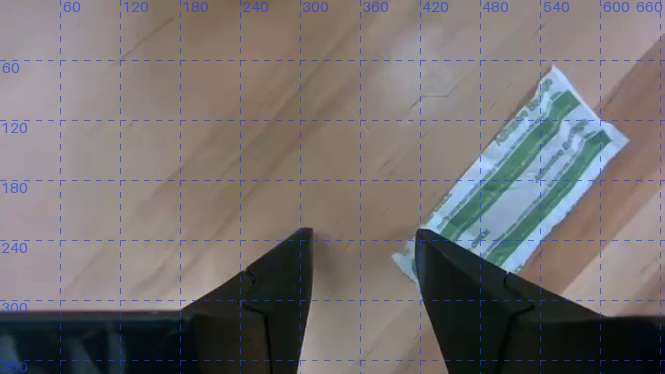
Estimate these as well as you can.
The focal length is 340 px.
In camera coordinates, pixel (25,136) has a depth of 3.5 in.
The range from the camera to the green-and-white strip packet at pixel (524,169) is 4.5 in.
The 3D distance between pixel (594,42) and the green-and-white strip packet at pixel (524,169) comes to 1.9 in.
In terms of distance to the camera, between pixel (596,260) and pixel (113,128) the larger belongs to pixel (596,260).
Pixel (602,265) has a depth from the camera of 5.0 in.
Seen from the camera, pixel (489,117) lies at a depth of 4.3 in.
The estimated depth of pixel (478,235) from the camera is 4.6 in.
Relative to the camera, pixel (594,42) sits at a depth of 4.4 in.
